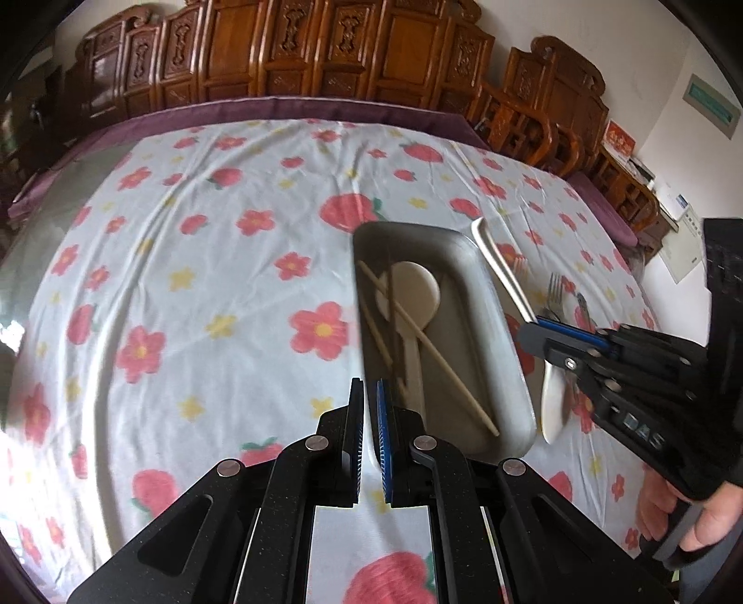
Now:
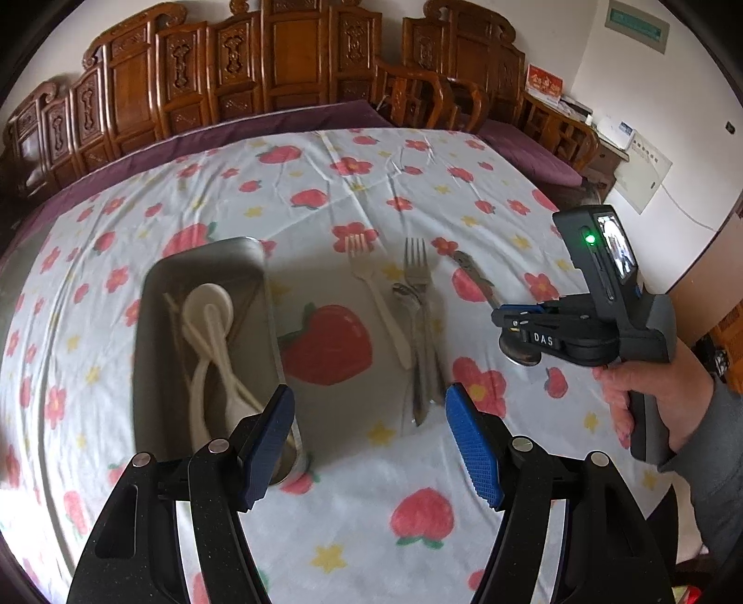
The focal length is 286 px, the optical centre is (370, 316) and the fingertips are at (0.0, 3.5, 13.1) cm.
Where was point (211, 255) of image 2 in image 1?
[413, 236]
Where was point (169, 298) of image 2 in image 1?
[365, 265]
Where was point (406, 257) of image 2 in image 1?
[550, 288]
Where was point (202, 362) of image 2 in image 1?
[409, 342]
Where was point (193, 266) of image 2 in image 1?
[392, 240]
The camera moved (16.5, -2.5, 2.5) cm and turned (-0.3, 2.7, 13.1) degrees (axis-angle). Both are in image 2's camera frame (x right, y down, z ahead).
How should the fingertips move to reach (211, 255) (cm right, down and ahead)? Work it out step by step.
Same point in image 1: (413, 236)
Lens distortion: too large to triangulate
Depth ≈ 23.6 cm
Right of the camera ≈ -15.1 cm
Down from the camera ≈ -5.7 cm
From the fingertips = (right, down, depth) − fingertips = (-15.1, -5.7, 23.6) − (0.0, 3.5, 13.1) = (-15.1, -9.2, 10.5) cm
Would closing now pinch that exact spot? no
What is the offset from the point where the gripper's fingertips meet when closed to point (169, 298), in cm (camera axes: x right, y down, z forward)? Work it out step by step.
Same point in image 1: (365, 265)
Lens distortion: too large to triangulate
Depth ≈ 23.0 cm
Right of the camera ≈ -19.8 cm
Down from the camera ≈ -1.7 cm
From the fingertips = (right, down, depth) − fingertips = (-19.8, -1.7, 23.0) − (0.0, 3.5, 13.1) = (-19.8, -5.2, 9.9) cm
Would closing now pinch that exact spot? no
